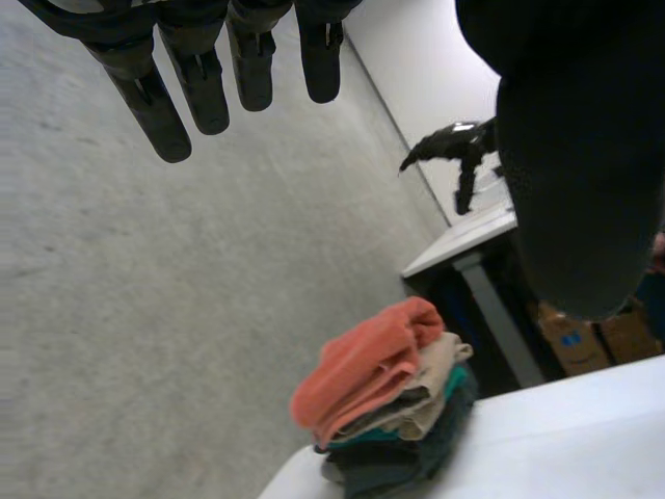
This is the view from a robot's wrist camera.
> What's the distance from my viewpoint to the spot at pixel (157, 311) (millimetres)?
Relative to the camera, the spot at pixel (157, 311) sits at a depth of 810 millimetres.
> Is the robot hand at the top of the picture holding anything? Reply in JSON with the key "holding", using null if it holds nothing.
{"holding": null}
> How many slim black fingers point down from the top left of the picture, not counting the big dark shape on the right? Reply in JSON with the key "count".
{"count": 4}
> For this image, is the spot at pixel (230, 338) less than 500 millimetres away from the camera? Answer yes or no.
no
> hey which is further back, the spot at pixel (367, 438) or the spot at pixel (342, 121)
Comparing how far the spot at pixel (367, 438) and the spot at pixel (342, 121) are from the camera, the farther is the spot at pixel (342, 121).
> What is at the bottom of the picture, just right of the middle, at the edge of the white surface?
It is a stack of folded cloths in several colours.
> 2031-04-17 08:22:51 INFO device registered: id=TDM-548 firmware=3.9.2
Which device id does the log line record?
TDM-548
